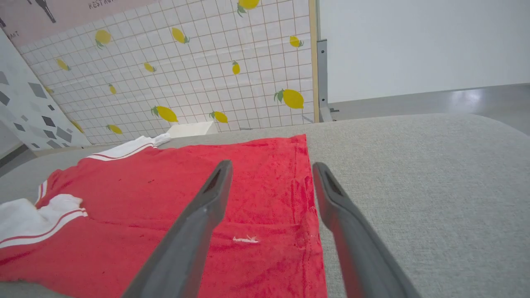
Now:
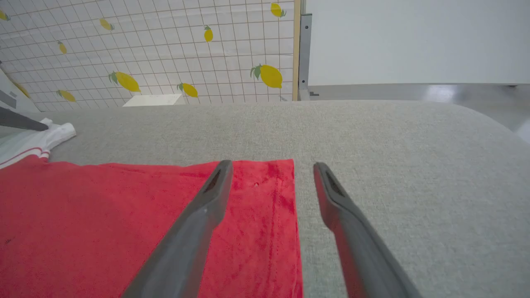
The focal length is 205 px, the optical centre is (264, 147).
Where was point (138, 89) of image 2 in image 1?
[176, 119]
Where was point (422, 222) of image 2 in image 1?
[437, 217]
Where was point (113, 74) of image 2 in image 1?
[155, 108]
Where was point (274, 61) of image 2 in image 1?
[295, 85]
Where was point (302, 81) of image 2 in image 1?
[322, 99]
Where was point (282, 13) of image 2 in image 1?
[300, 43]
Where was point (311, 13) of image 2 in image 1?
[325, 39]
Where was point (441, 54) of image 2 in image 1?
[459, 62]
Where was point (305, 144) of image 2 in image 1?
[335, 160]
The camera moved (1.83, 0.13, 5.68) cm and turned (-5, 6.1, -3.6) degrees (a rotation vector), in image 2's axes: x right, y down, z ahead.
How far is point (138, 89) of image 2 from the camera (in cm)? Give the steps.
In image 1: (176, 119)
Lens distortion: small
With the camera's turn undone = (176, 119) rotated by (5, -6.1, 3.6) degrees = (150, 92)
Disparity in x = 150 − 138 = 12 px
Pixels from centre = 150 − 264 = -114 px
Depth = (focal length × move right − pixels from centre × move ahead) ÷ disparity = (205 × 1.83 − (-114) × 5.68) ÷ 12 = (375.15 − (-647.52)) ÷ 12 = 1022.67 ÷ 12 = 85.2 cm
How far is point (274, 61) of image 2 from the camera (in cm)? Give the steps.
In image 1: (295, 85)
Lens distortion: small
With the camera's turn undone = (295, 85) rotated by (5, -6.1, 3.6) degrees = (278, 67)
Disparity in y = 67 − 61 = 6 px, too small to triangulate
Depth by eye ≈ 73.7 cm
